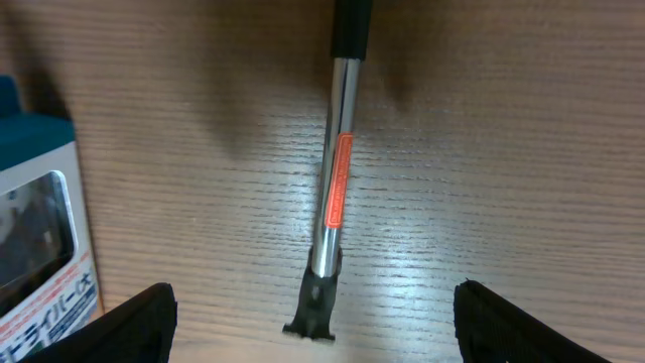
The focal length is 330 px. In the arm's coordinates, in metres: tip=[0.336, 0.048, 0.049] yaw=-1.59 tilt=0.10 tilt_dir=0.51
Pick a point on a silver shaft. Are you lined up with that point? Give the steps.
Silver shaft: at (346, 66)
Where the gripper would land: (325, 242)
Gap right in the image: about 0.006 m
Gap up in the image: about 0.063 m
Image right, in the arm's axes = (cos(yaw), sin(yaw)) = (cos(-1.59), sin(-1.59)) = (-0.019, -1.000)
Image up, in the arm's axes = (-sin(yaw), cos(yaw)) = (1.000, -0.019)
Move = gap right * image right + gap up * image up = 0.006 * (-0.019, -1.000) + 0.063 * (1.000, -0.019) = (0.063, -0.007) m
Goal = tip + move = (0.336, 0.048) + (0.063, -0.007) = (0.399, 0.041) m
Length of the move = sqrt(0.063^2 + (-0.007)^2) = 0.063 m
Lined up (within 0.02 m)? 0.063 >= 0.02, so no
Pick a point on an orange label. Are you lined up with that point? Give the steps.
Orange label: at (346, 137)
Where the gripper would land: (325, 242)
Gap right in the image: about 0.006 m
Gap up in the image: about 0.039 m
Image right, in the arm's axes = (cos(yaw), sin(yaw)) = (cos(-1.59), sin(-1.59)) = (-0.019, -1.000)
Image up, in the arm's axes = (-sin(yaw), cos(yaw)) = (1.000, -0.019)
Move = gap right * image right + gap up * image up = 0.006 * (-0.019, -1.000) + 0.039 * (1.000, -0.019) = (0.039, -0.007) m
Goal = tip + move = (0.336, 0.048) + (0.039, -0.007) = (0.375, 0.041) m
Length of the move = sqrt(0.039^2 + (-0.007)^2) = 0.040 m
Lined up (within 0.02 m)? 0.040 >= 0.02, so no
